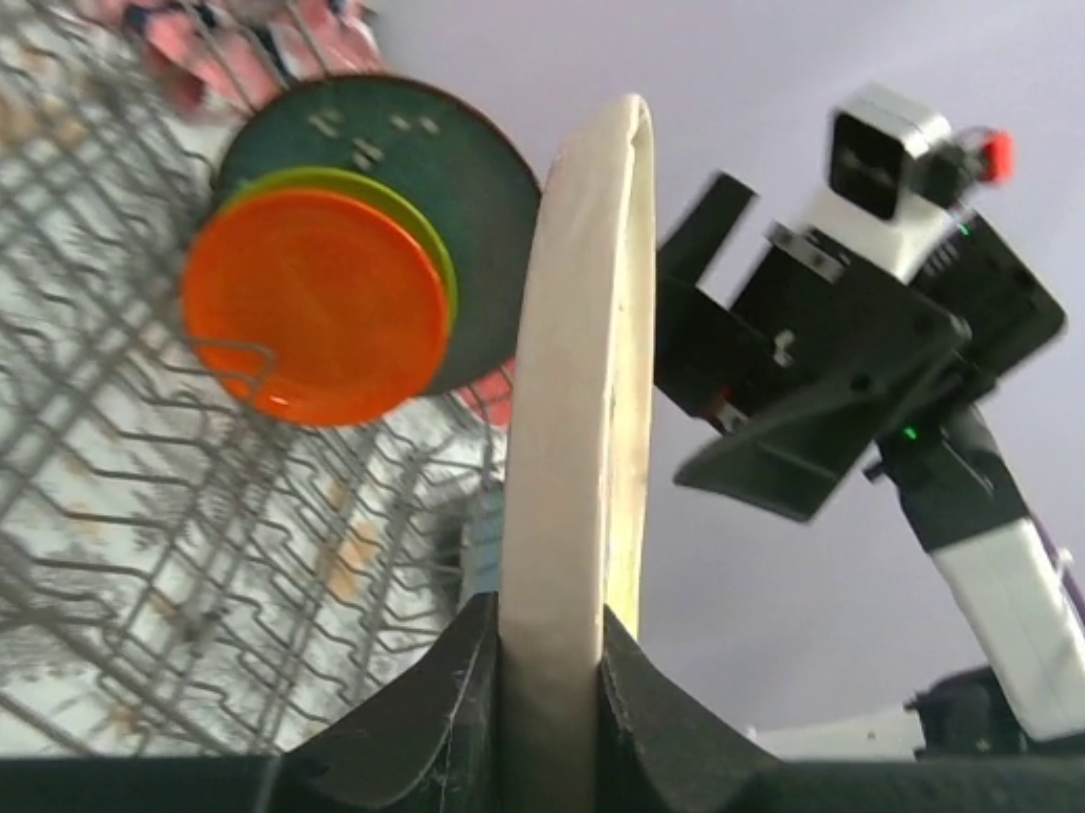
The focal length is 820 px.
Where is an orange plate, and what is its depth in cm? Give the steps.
Pixel: (317, 313)
Endpoints: (183, 308), (447, 308)
Span in the image = 447 - 183 = 264 px
Actual span ≈ 15.1 cm
Depth = focal length · actual span / span in the image = 820 · 15.1 / 264 = 46.9 cm
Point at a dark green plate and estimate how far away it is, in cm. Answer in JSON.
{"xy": [443, 158], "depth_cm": 47.9}
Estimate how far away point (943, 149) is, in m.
0.33
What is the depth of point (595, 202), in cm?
12.9
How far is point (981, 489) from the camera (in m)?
0.43
